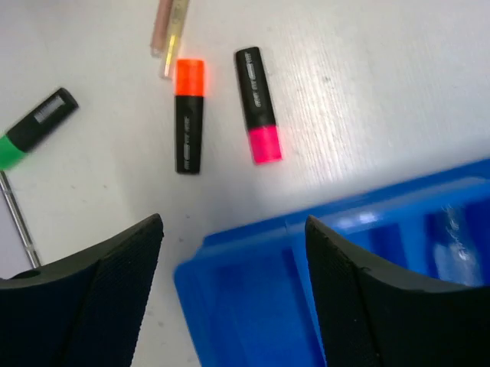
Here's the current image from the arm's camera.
Operator: Along the direction of approach, how far does the green-capped highlighter @ <26, 134> lie ahead of the tips? Report lengths in centimeters. A rough figure will do.
Robot: 14 centimetres.
Operator: Would the hand remain short of the green cap following a 7 centimetres forward move along its axis? (Y/N)
Robot: Y.
Operator: Are my fingertips within 40 centimetres of the yellow highlighter @ <174, 38>? (Y/N)
Robot: Y.
Operator: Tell me how far into the scene the blue bin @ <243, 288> sits, measured from the camera. Report lengths in centimeters. A rough figure will do.
Robot: 30 centimetres.
